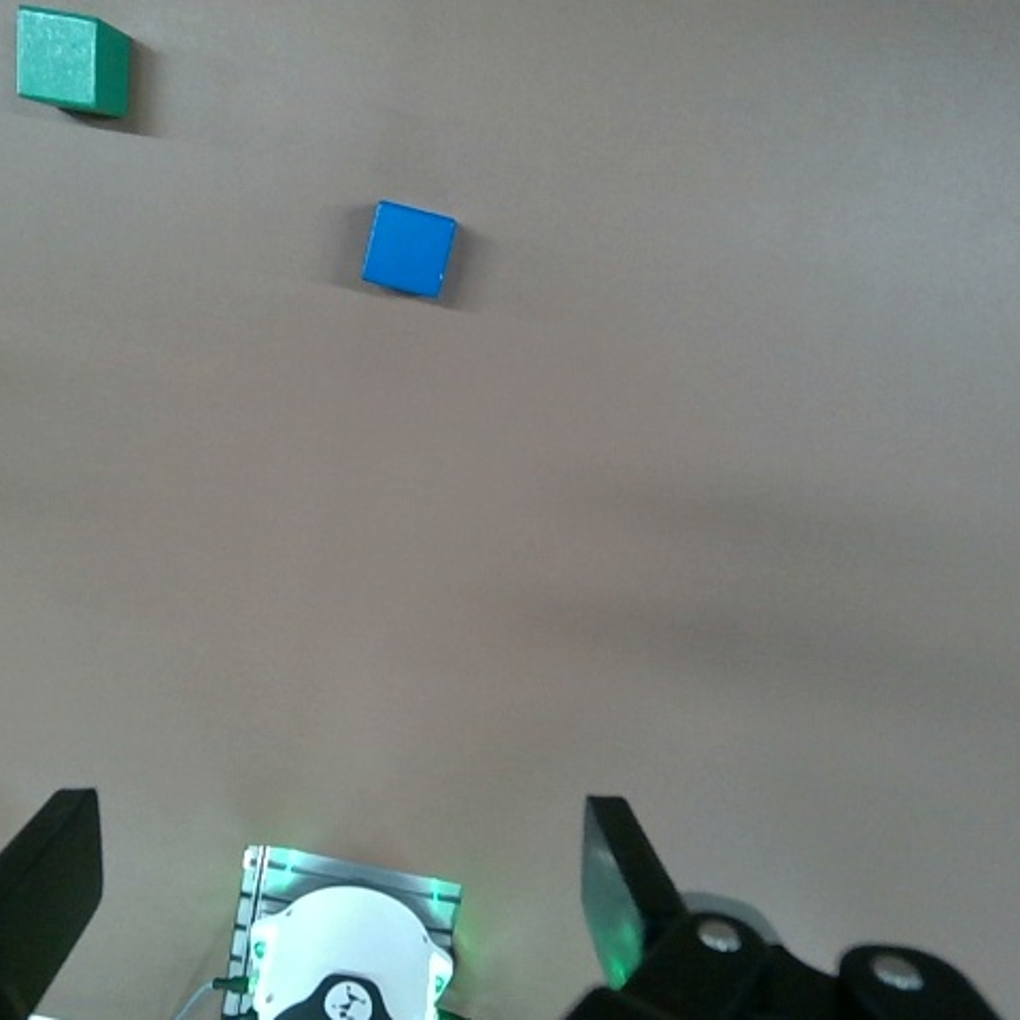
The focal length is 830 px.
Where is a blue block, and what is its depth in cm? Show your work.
Pixel: (413, 247)
Edges: (397, 293), (419, 208)
Apparent size = √((419 − 397)² + (293 − 208)²) = 88 px
Real size ≈ 5.2 cm
Distance = focal length × real size ÷ apparent size = 830 × 5.2 ÷ 88 = 49.0 cm
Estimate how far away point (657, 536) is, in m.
0.619
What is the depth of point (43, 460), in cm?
62.5
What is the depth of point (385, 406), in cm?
59.8
